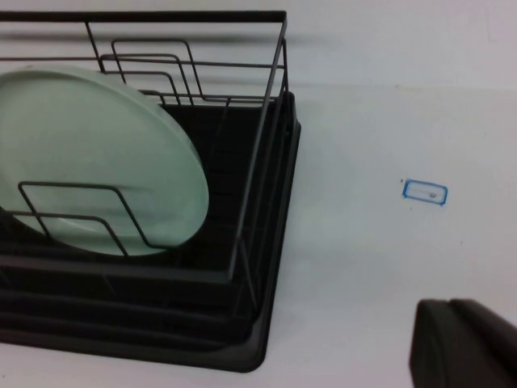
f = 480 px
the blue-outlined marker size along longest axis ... 1.5 inches
